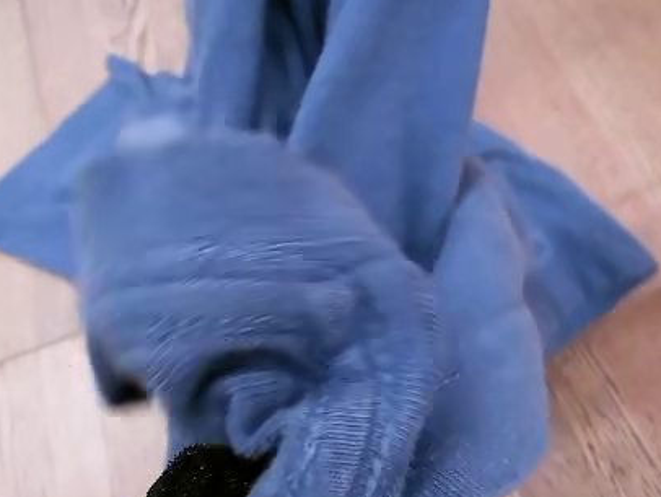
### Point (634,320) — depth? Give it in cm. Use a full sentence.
The camera is separated from point (634,320) by 31.2 centimeters.

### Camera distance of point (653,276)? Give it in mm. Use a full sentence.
The z-distance from the camera to point (653,276) is 321 millimeters.

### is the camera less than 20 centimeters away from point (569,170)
no

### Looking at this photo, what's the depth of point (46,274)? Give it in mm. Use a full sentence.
Point (46,274) appears at a camera distance of 351 millimeters.

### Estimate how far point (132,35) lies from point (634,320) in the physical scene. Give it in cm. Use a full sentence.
In the real scene, point (634,320) and point (132,35) are separated by 37.9 centimeters, point to point.

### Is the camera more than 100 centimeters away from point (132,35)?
no

